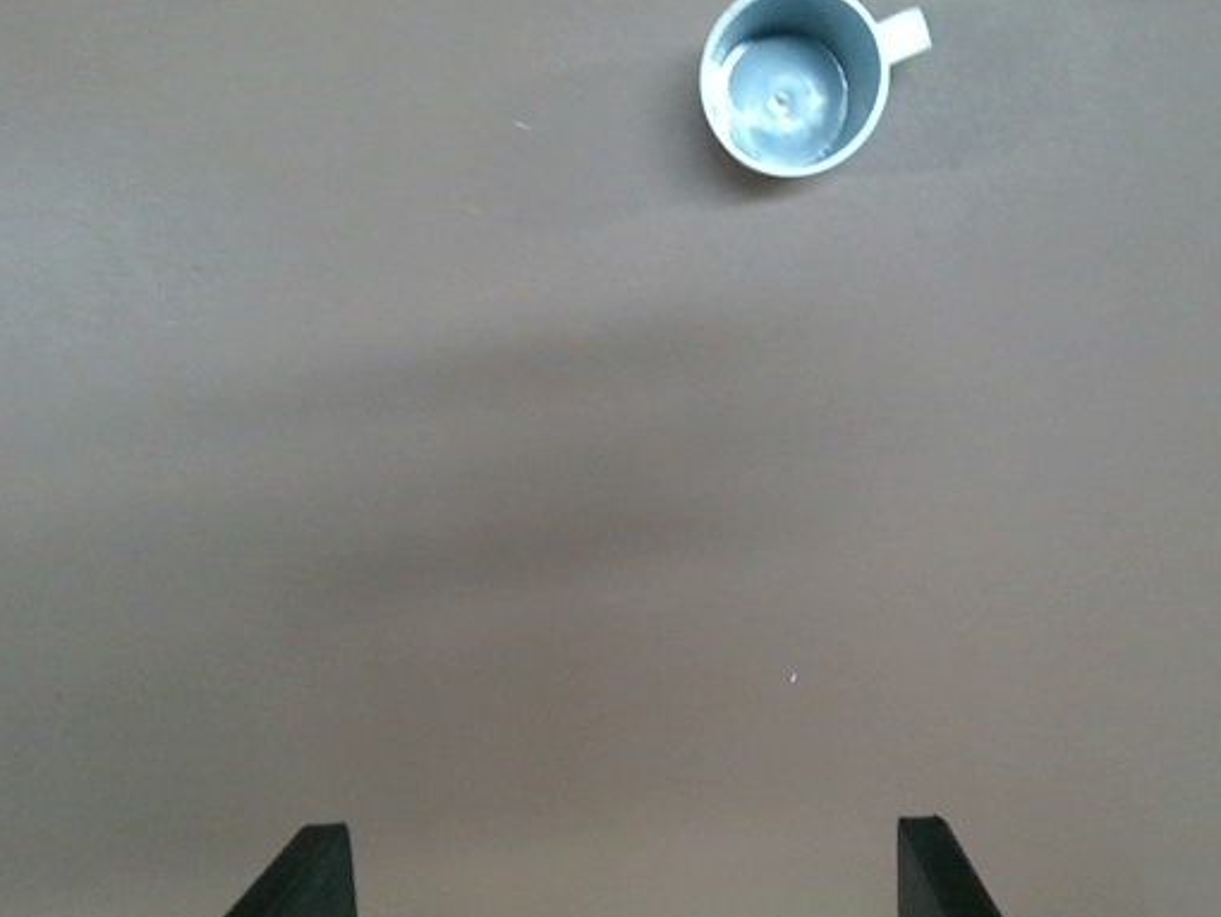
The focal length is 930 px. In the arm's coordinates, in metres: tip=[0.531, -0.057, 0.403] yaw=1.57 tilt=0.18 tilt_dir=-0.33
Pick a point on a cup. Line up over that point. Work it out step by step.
Cup: pixel (798, 61)
Spot straight below the gripper: (704, 407)
Offset right in the picture ≈ 0.050 m
Offset up in the picture ≈ 0.186 m
Picture right, in the arm's axes = (cos(yaw), sin(yaw)) = (cos(1.57), sin(1.57)) = (0.001, 1.000)
Picture up, in the arm's axes = (-sin(yaw), cos(yaw)) = (-1.000, 0.001)
Move = offset right × picture right + offset up × picture up = 0.050 × (0.001, 1.000) + 0.186 × (-1.000, 0.001) = (-0.186, 0.050) m
New position = tip + move = (0.531, -0.057) + (-0.186, 0.050) = (0.345, -0.007) m
Distance to move = √((-0.186)² + 0.050²) = 0.193 m
Already lined up (within 0.02 m)? 0.193 ≥ 0.02, so no
